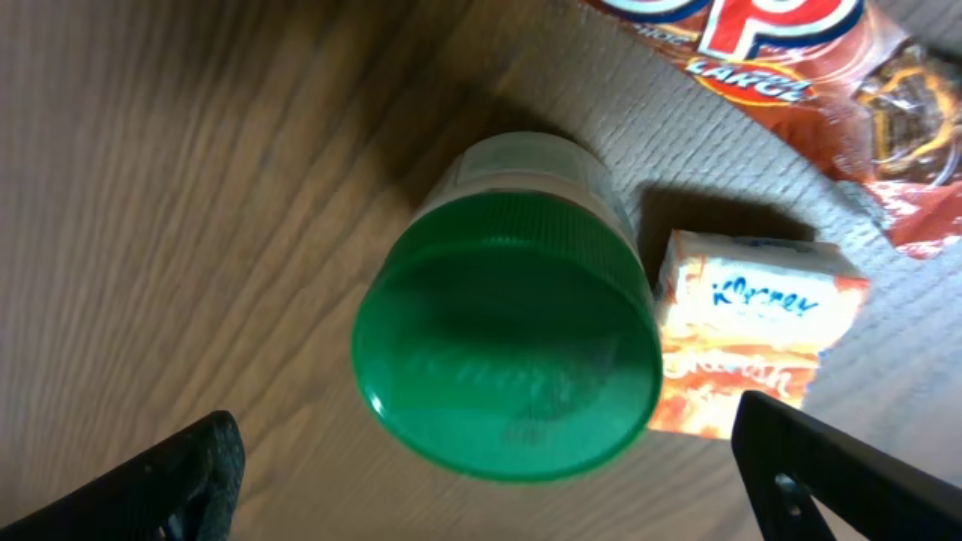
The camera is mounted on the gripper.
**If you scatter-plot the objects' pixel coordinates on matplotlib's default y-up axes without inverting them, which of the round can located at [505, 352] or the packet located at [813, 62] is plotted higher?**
The round can.

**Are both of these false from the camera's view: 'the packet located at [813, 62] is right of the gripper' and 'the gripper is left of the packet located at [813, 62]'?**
No.

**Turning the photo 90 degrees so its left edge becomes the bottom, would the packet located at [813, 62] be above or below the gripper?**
Above.

